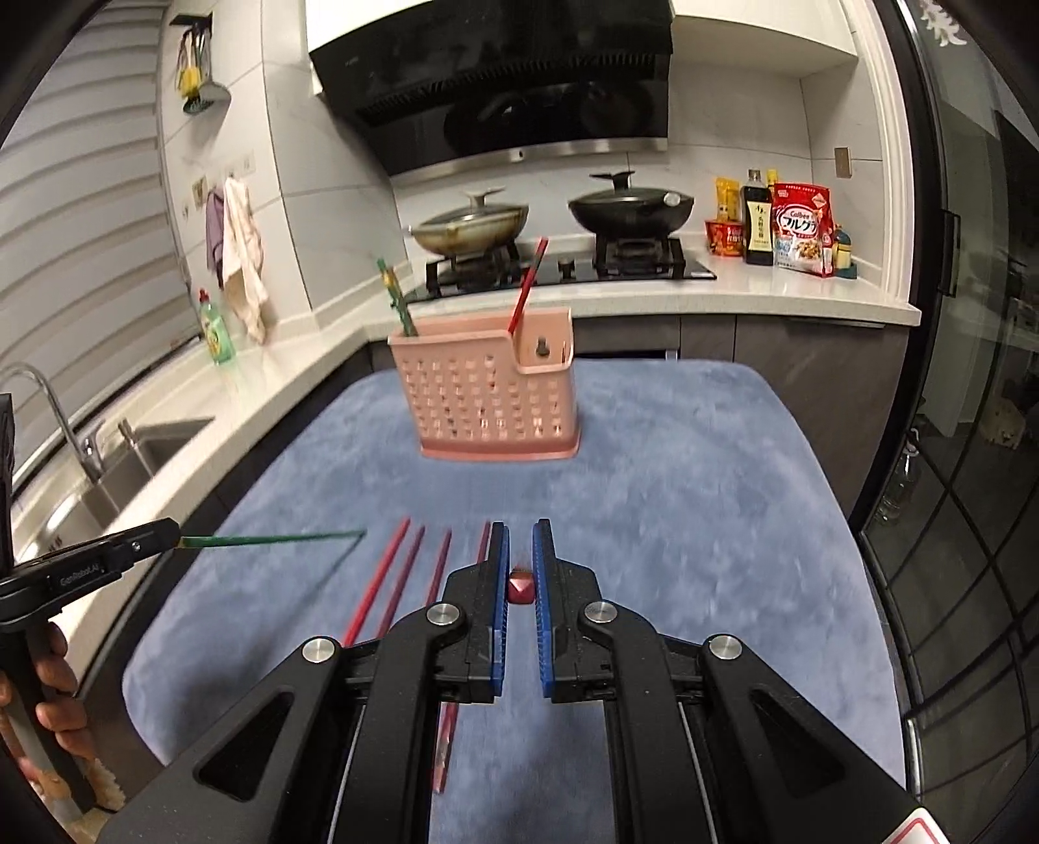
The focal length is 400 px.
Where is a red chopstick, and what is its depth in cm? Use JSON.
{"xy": [362, 611], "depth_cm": 28.9}
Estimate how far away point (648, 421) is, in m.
0.464
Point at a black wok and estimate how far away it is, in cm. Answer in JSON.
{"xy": [625, 212], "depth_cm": 77.8}
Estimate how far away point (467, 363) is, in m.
0.384
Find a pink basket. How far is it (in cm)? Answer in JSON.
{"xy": [481, 391], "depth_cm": 39.8}
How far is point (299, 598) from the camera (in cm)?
30.5
